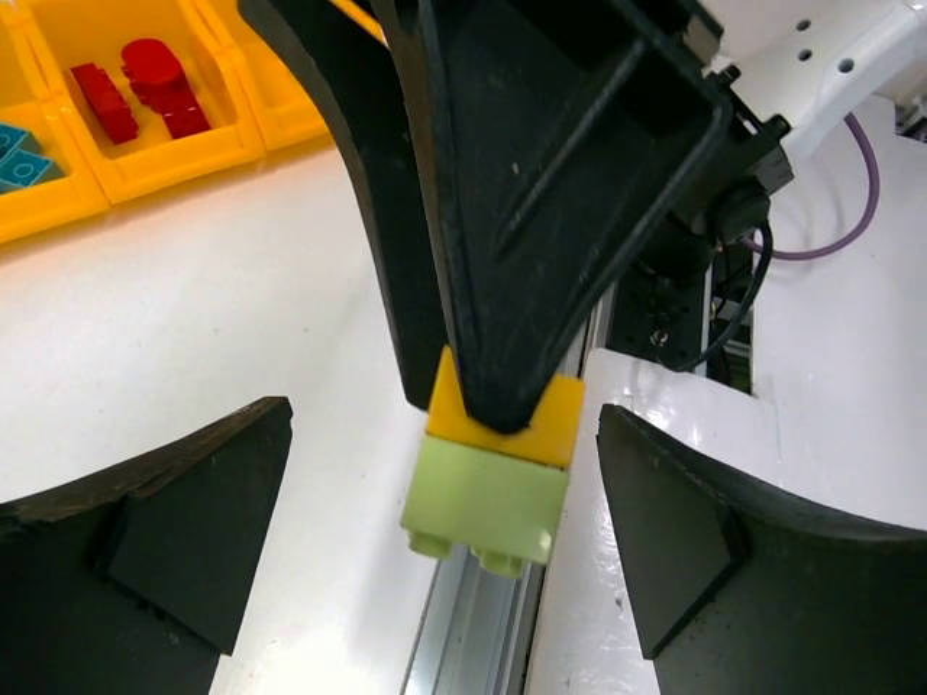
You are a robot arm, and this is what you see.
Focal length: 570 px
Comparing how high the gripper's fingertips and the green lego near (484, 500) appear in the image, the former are higher.
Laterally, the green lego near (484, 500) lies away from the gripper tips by 11 millimeters to the right.
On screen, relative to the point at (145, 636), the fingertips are higher.
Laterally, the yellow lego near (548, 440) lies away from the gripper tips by 24 millimeters to the right.
